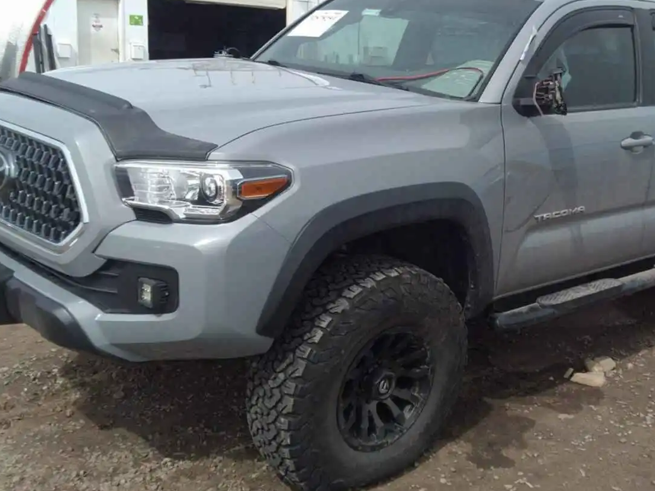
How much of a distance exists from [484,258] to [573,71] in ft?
3.53

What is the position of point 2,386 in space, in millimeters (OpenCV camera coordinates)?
(-1460, 637, 3945)

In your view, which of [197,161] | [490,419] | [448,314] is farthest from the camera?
[490,419]

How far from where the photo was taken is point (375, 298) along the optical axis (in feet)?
9.65

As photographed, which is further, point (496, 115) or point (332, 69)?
point (332, 69)

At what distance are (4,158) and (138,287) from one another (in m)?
0.87

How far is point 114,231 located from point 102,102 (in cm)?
53

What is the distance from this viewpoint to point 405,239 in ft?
11.0

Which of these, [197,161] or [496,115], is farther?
[496,115]

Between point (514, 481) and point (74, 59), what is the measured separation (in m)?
15.3

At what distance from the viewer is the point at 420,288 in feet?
10.1

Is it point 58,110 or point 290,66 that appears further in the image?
point 290,66

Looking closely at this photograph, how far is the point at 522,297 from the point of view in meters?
3.83

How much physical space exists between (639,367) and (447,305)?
180 centimetres

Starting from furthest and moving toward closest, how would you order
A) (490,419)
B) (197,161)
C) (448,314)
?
1. (490,419)
2. (448,314)
3. (197,161)

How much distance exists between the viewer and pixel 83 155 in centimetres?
276

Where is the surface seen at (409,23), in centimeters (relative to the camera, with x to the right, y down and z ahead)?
(40, -109, 403)

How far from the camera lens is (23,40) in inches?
644

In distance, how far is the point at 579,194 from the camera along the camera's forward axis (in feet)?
12.0

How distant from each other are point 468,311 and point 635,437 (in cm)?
102

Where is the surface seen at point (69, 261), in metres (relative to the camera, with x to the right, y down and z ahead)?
(-0.84, 0.05, 2.83)

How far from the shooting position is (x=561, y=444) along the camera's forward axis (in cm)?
354

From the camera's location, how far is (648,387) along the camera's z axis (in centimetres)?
416
